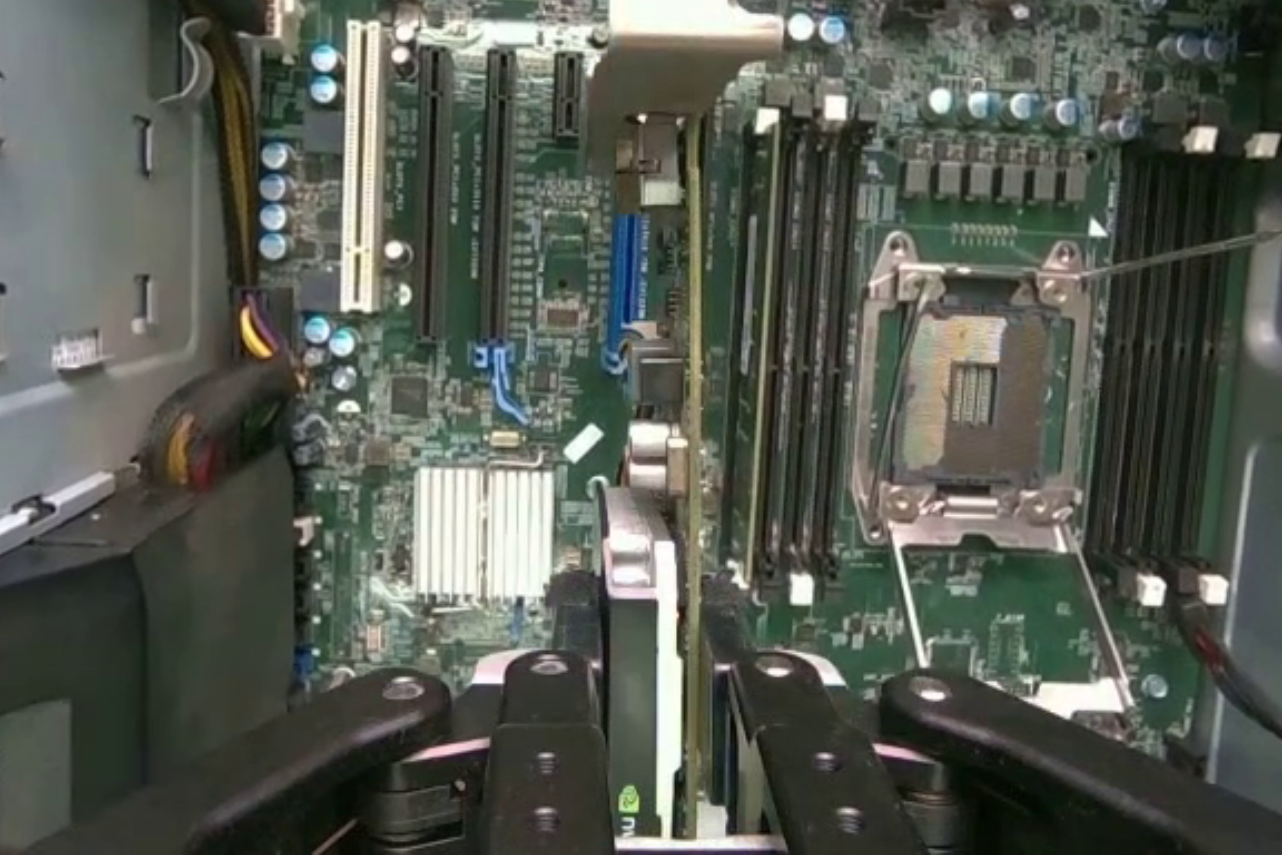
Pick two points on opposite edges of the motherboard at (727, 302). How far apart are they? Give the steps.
True size ≈ 31.8 cm
Endpoints: (267, 267), (1235, 342)
Apparent size = √((1235 - 267)² + (342 - 267)²) = 971 px
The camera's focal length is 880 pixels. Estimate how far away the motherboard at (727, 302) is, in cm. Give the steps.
Depth = focal length · true size / apparent size = 880 · 31.8 / 971 = 28.8 cm
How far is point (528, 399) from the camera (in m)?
0.281
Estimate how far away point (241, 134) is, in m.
0.257
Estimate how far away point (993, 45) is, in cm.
27.9
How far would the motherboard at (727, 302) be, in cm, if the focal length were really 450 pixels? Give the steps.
Depth = focal length · true size / apparent size = 450 · 31.8 / 971 = 14.7 cm
